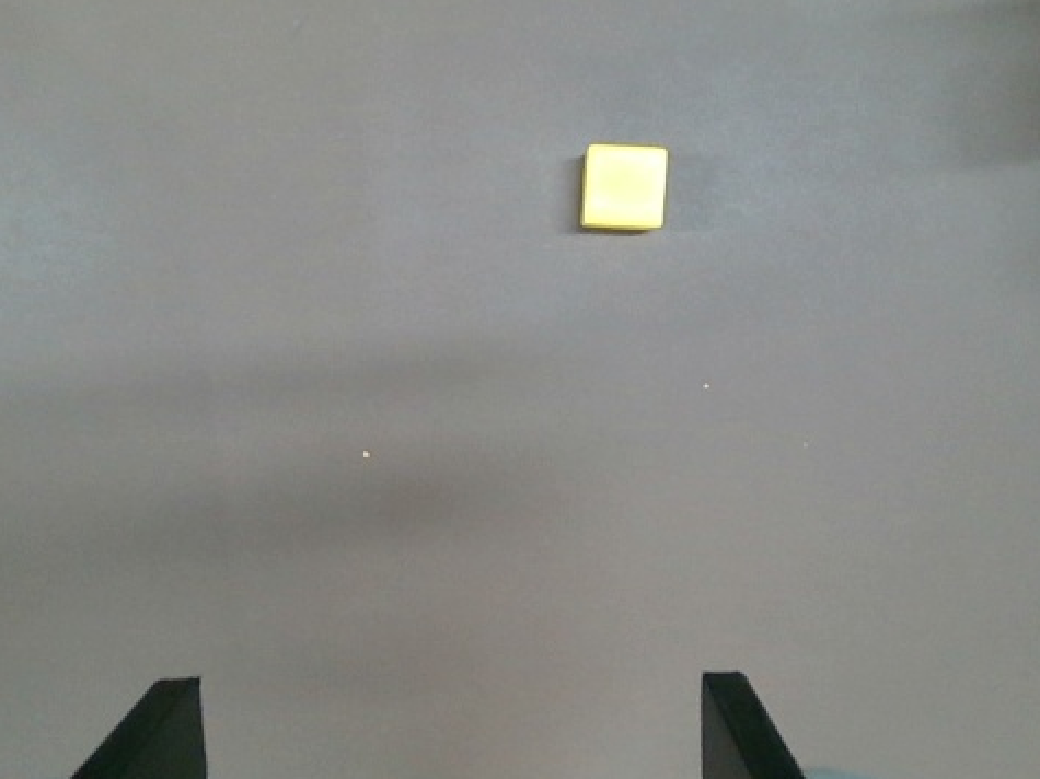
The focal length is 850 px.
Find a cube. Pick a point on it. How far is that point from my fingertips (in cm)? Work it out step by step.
Where the fingertips would meet: at (453, 690), depth ≈ 16.4 cm
Cube: at (627, 189), depth ≈ 52.6 cm
Forward = object depth − fingertip depth = 52.6 − 16.4 = 36.2 cm
Right of the fingertips ≈ 8.4 cm
Down from the fingertips ≈ -18.0 cm
Distance = √(forward² + right² + down²) = √(36.2² + 8.4² + (-18.0)²) = 41.3 cm
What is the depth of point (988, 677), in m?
0.613
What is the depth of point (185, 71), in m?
0.575
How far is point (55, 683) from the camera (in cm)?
65.2
